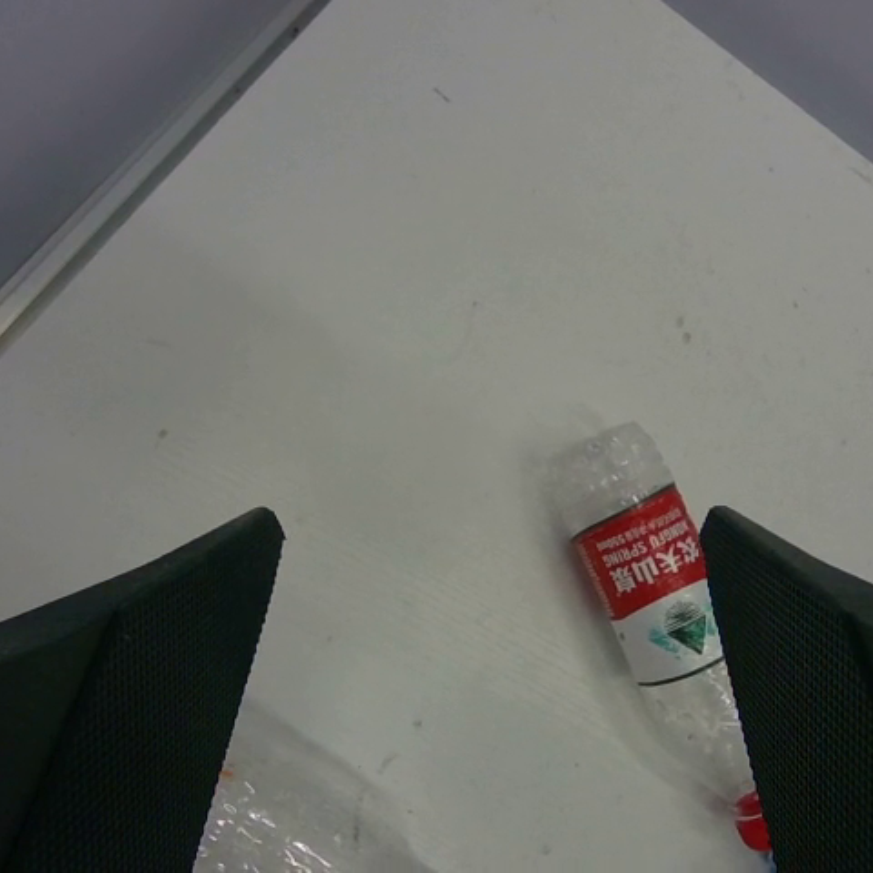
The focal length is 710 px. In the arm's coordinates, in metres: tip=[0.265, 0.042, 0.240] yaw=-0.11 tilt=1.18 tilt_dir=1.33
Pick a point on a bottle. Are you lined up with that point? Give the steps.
Bottle: pixel (615, 499)
Going straight down, the gripper lands at: (357, 625)
Offset right in the picture: about 0.117 m
Offset up in the picture: about 0.061 m
Picture right, in the arm's axes = (cos(yaw), sin(yaw)) = (cos(-0.11), sin(-0.11)) = (0.994, -0.110)
Picture up, in the arm's axes = (-sin(yaw), cos(yaw)) = (0.110, 0.994)
Move = offset right * picture right + offset up * picture up = 0.117 * (0.994, -0.110) + 0.061 * (0.110, 0.994) = (0.123, 0.048) m
Goal = tip + move = (0.265, 0.042) + (0.123, 0.048) = (0.388, 0.090) m
Length of the move = sqrt(0.123^2 + 0.048^2) = 0.132 m
Lined up (within 0.02 m)? 0.132 >= 0.02, so no
